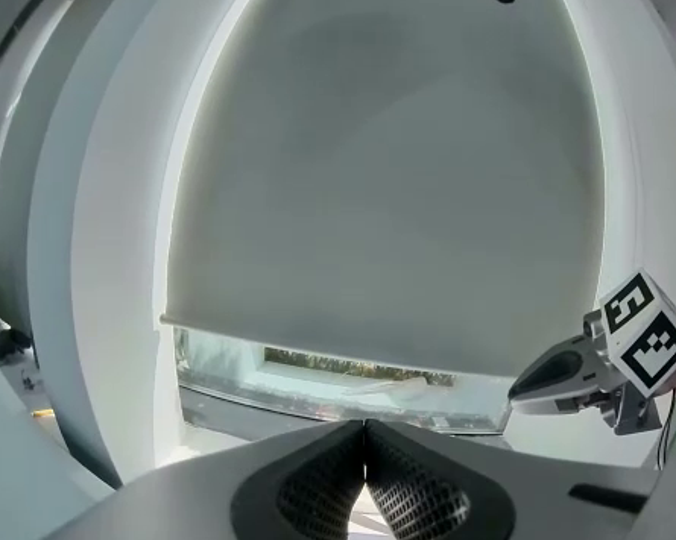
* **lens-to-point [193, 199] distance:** 0.370 metres.
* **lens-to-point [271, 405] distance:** 0.544 metres.
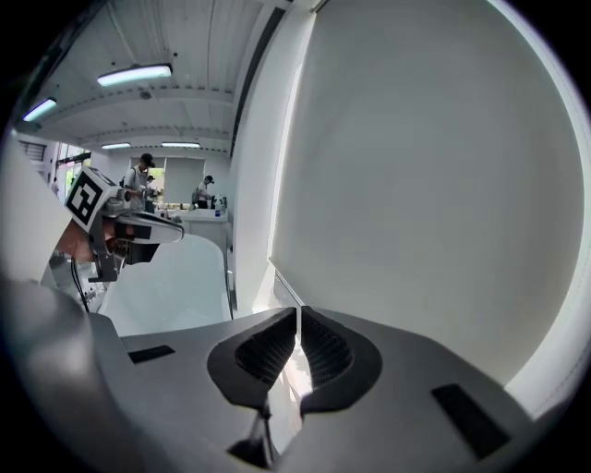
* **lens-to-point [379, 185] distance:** 0.219 metres.
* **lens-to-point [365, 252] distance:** 0.244 metres.
